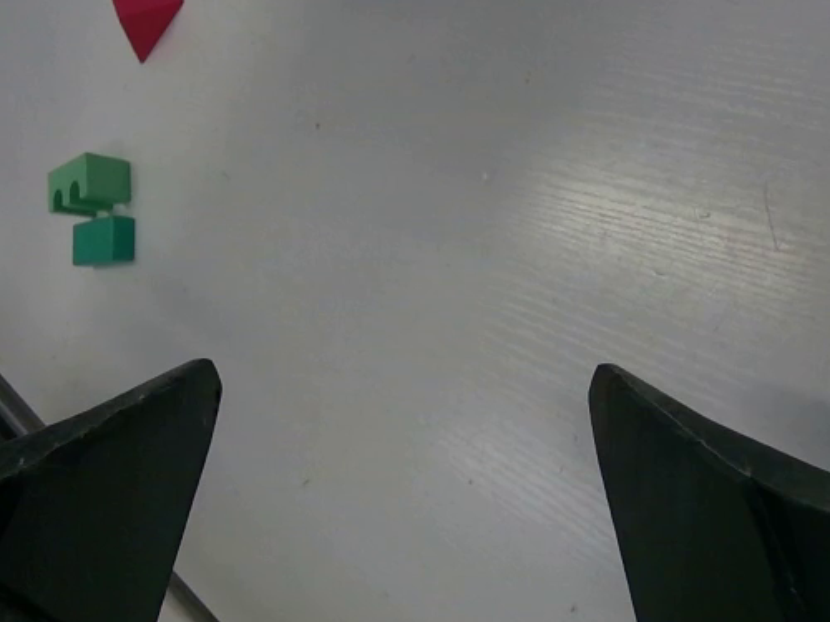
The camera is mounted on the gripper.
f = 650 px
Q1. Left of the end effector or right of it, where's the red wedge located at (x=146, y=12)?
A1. From what I can see, left.

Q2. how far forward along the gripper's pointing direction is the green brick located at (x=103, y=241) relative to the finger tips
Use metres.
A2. 0.222 metres.

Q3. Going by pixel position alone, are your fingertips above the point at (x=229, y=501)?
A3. Yes.

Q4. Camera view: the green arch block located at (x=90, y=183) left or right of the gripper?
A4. Left, that's it.

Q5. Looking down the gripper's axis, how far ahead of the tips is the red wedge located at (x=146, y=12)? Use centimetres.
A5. Still 31.4 centimetres.

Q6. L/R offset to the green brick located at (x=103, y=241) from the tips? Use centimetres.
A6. Roughly 21.1 centimetres to the left for the green brick located at (x=103, y=241).

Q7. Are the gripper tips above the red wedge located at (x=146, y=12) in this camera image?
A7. No.

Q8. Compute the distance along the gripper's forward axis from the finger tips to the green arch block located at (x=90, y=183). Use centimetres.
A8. Still 24.3 centimetres.

